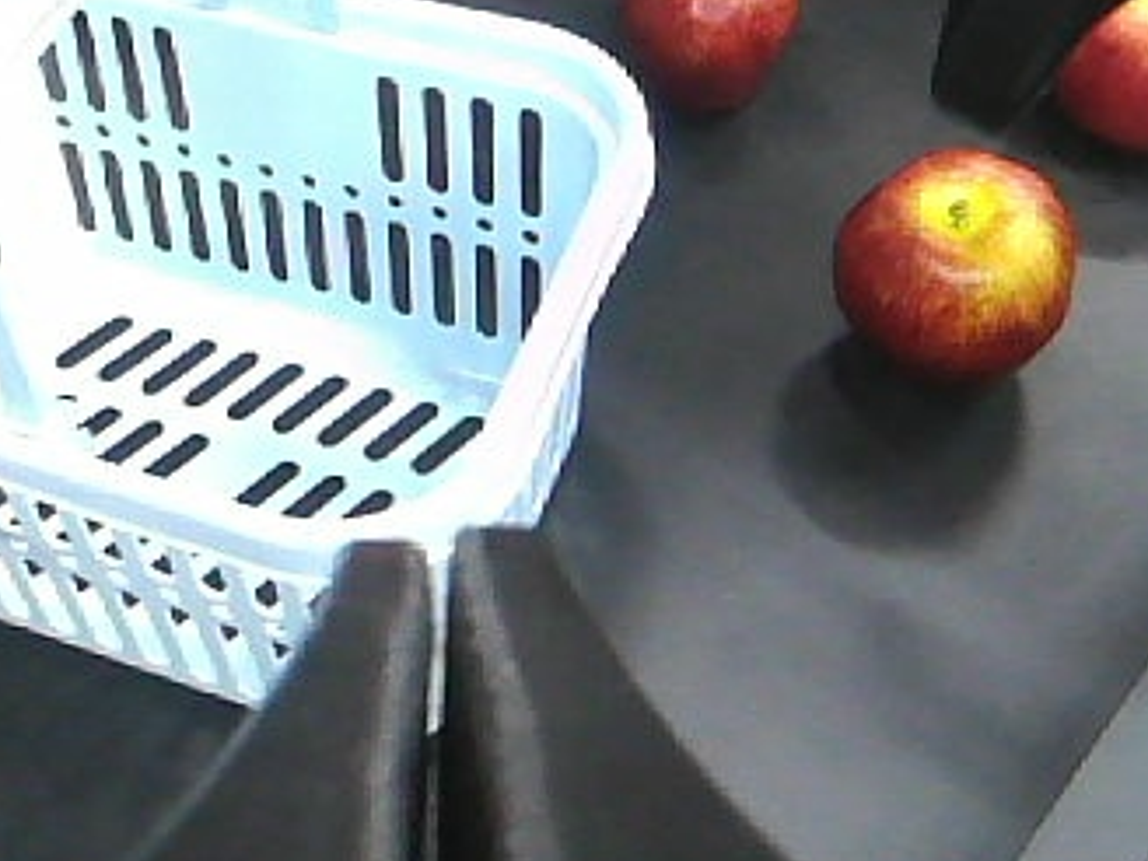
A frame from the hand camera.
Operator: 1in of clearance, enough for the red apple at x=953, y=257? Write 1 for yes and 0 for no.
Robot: 0
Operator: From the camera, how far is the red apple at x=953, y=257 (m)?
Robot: Approximately 0.549m
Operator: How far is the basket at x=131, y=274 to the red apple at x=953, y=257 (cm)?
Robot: Approximately 30.4cm
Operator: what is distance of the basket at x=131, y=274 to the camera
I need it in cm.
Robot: Approximately 66.3cm
